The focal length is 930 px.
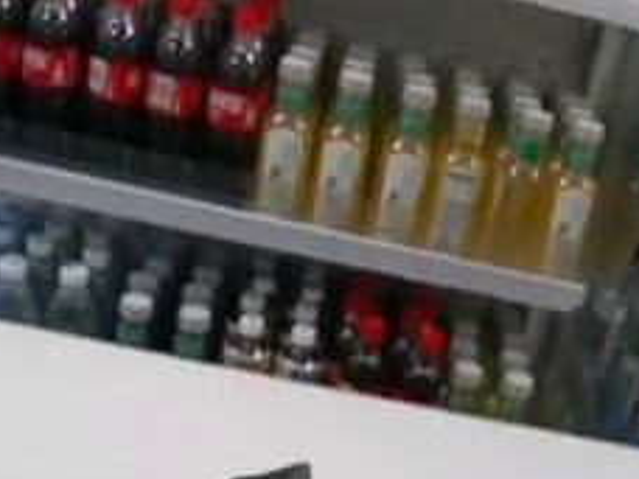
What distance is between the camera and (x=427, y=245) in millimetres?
1151

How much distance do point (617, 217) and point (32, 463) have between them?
2.597 feet

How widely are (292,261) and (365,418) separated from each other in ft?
2.614

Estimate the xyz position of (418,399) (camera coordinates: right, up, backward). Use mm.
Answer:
(132, -207, -1189)

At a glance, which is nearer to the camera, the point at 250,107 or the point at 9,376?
the point at 9,376

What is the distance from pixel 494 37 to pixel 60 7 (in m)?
0.625

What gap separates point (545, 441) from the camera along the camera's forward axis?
23.77 inches

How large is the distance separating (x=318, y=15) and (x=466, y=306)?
0.483m

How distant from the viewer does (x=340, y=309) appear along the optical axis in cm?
127.3

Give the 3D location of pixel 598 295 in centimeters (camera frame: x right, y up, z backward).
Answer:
(34.1, -6.8, -109.0)

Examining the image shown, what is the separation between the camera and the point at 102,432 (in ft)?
1.746

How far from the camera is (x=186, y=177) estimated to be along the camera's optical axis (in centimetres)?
115.2

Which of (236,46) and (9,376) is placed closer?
(9,376)

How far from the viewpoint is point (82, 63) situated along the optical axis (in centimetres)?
112.5

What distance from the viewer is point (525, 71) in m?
1.387

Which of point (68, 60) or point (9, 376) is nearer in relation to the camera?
point (9, 376)

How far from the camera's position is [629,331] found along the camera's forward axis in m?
1.068

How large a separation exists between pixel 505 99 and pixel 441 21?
24.4cm

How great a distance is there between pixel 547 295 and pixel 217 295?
0.455 meters

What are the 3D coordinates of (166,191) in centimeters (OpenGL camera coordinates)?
(-17.5, 5.6, -113.5)

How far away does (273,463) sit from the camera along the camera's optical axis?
1.739 feet
